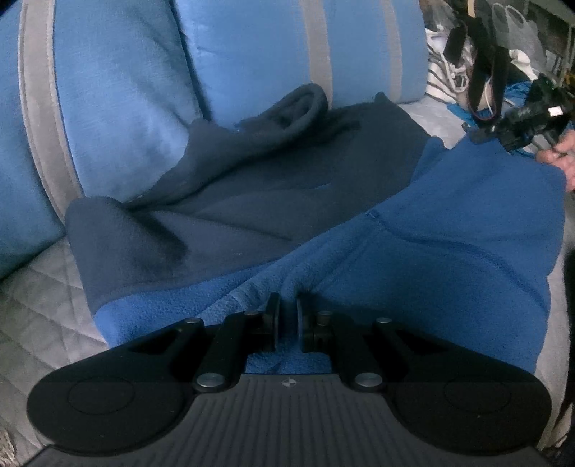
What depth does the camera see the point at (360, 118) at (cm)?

35.4 cm

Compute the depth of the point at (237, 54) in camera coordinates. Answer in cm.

28.3 cm

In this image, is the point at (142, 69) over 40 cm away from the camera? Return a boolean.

false

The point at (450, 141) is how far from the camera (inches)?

16.3 in

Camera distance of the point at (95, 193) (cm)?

24.3 cm

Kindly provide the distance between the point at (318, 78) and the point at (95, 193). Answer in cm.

35.3 cm

